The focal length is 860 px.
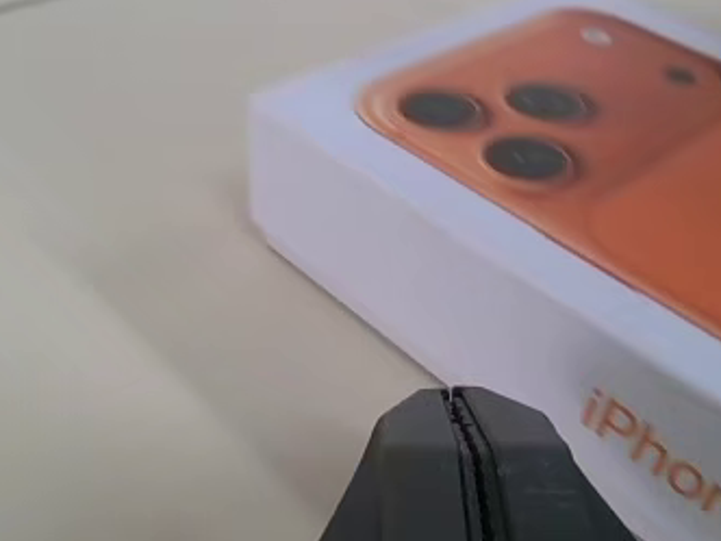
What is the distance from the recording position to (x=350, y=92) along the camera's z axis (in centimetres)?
14.8

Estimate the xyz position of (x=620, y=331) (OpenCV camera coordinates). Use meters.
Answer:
(0.032, 0.008, 0.104)

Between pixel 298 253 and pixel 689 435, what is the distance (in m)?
0.076

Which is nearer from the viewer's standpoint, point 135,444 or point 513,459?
point 513,459

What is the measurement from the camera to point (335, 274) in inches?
5.83

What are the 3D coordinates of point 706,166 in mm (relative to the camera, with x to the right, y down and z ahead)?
(55, -16, 135)

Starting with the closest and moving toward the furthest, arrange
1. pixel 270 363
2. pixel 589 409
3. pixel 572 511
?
pixel 572 511 < pixel 589 409 < pixel 270 363

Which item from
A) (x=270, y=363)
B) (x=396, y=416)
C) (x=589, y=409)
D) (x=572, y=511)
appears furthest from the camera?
(x=270, y=363)

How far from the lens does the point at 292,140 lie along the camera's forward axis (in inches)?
5.58

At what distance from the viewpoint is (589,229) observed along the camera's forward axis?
120mm

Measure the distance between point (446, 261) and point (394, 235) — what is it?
0.42 inches

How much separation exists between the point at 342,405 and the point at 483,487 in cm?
6.5

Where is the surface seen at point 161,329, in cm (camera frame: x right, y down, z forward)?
(-3.3, 1.0, 14.3)

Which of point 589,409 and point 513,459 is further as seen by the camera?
point 589,409

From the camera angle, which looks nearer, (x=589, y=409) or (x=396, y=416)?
(x=396, y=416)

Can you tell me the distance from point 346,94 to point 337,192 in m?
0.020

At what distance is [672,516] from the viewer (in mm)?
110

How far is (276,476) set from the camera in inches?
4.82

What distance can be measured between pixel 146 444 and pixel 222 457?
0.011 meters

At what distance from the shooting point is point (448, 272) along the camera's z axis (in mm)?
125

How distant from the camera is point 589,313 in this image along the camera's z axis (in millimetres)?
107

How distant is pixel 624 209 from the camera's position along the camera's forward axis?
124 mm

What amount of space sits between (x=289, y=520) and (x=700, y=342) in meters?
0.059
